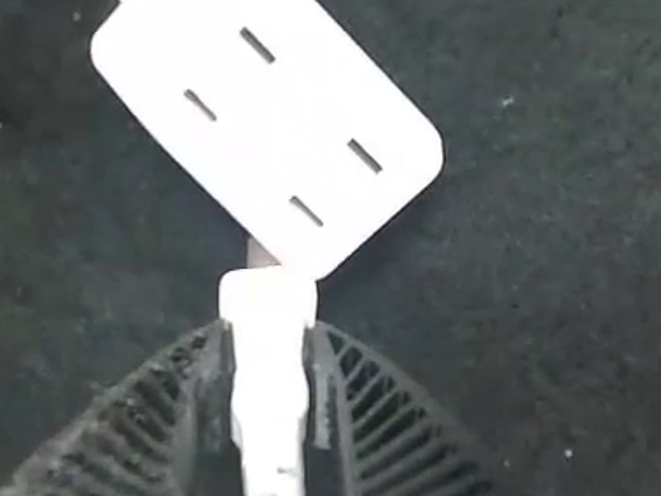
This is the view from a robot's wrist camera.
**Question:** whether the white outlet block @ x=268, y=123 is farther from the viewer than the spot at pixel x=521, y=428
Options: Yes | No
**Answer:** No

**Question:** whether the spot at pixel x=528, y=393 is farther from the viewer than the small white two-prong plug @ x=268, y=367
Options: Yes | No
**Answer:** Yes

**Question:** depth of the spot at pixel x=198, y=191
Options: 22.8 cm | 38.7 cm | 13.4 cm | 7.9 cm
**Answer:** 13.4 cm

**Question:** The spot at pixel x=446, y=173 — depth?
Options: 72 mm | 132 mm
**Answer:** 132 mm

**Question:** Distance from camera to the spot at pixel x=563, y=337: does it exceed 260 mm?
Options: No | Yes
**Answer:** No

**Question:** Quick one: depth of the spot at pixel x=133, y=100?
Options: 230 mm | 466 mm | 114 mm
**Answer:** 114 mm

